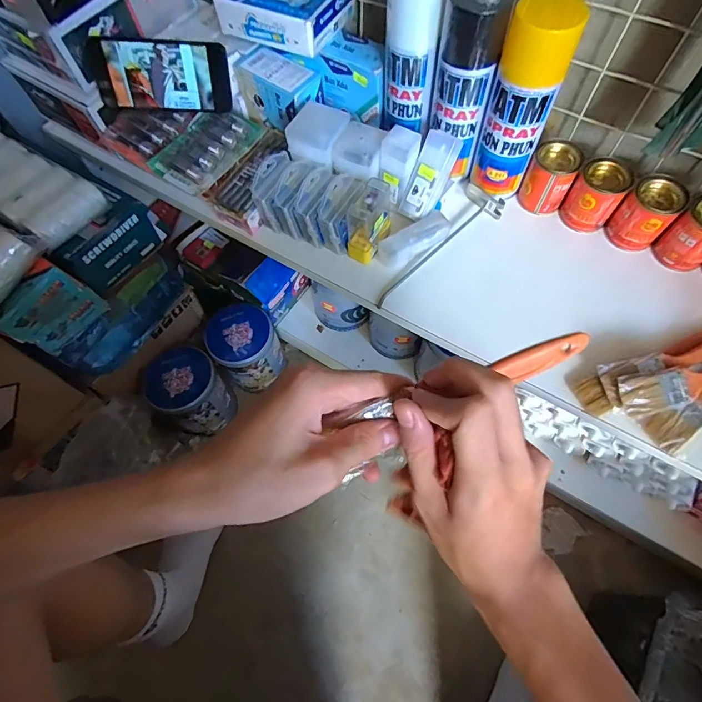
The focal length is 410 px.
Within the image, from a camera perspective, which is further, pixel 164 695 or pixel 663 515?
pixel 663 515

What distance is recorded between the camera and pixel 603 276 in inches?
21.18

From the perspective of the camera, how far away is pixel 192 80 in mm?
527

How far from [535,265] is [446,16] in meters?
0.309

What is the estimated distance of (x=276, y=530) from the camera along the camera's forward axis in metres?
0.708

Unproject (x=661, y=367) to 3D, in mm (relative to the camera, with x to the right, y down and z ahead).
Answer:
(310, 17, 412)

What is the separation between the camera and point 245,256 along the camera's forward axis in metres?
0.744

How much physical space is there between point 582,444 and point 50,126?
97.3 centimetres

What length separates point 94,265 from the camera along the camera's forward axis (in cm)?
52.5

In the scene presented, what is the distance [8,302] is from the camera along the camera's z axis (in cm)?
46.7

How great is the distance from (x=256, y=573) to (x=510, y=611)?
0.550m

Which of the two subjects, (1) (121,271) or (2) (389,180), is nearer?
(2) (389,180)

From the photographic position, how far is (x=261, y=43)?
53.4 centimetres

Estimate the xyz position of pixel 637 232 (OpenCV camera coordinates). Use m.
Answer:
(0.329, -0.136, 0.473)

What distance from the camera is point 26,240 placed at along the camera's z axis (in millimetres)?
460

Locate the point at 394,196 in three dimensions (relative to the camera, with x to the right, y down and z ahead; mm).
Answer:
(53, -191, 511)

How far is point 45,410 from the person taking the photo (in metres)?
0.552

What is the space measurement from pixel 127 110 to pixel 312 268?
330mm

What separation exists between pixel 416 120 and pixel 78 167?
582mm

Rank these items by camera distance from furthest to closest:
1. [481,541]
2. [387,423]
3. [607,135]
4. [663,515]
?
1. [663,515]
2. [607,135]
3. [387,423]
4. [481,541]

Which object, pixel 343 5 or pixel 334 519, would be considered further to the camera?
pixel 334 519

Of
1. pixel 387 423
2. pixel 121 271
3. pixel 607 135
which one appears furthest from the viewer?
pixel 121 271

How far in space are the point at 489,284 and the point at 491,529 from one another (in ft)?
1.433
